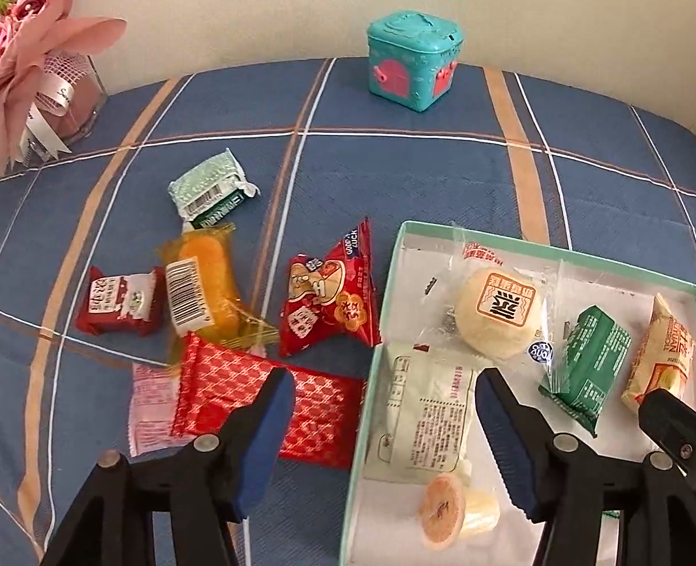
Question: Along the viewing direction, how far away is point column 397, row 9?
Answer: Maybe 13 in.

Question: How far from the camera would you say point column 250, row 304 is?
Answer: The camera is 10 in from point column 250, row 304.

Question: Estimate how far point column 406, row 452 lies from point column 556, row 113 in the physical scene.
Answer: It's about 15 in.

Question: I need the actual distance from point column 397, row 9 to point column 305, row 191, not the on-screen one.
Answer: roughly 11 in

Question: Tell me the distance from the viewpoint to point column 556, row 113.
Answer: 13 in, roughly.

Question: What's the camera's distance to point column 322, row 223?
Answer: I'd estimate 11 in.

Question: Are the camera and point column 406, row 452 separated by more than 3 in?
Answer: yes

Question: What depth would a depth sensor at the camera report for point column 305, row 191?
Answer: Point column 305, row 191 sits about 11 in away.

